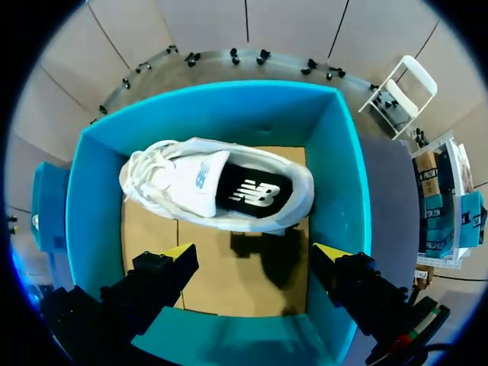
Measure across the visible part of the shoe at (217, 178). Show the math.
Real size ≈ 8.1 cm
Edge pixels: (208, 225), (225, 143)
Size in pixels = √((225 - 208)² + (225 - 143)²) = 84 px
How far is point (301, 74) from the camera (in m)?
1.27
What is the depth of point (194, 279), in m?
0.22
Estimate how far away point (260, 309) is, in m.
0.20
